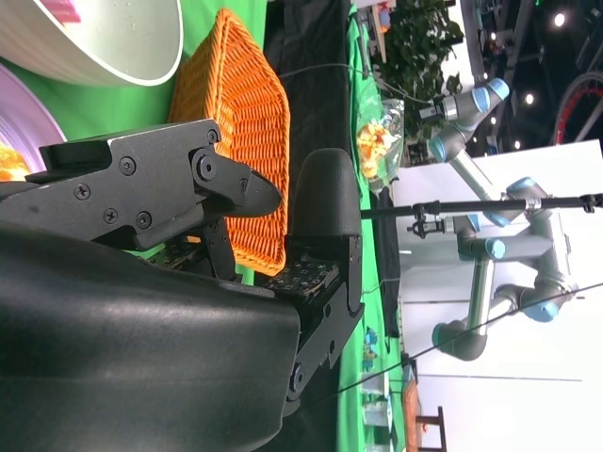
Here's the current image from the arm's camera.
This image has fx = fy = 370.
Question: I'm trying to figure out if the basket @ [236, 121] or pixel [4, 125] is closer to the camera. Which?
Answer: pixel [4, 125]

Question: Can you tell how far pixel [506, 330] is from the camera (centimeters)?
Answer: 160.9

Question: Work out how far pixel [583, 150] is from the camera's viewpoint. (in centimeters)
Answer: 168.8

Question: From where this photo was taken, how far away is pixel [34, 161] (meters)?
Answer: 0.261

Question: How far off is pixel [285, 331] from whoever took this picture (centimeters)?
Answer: 9.7

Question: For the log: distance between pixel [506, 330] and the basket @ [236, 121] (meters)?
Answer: 1.583

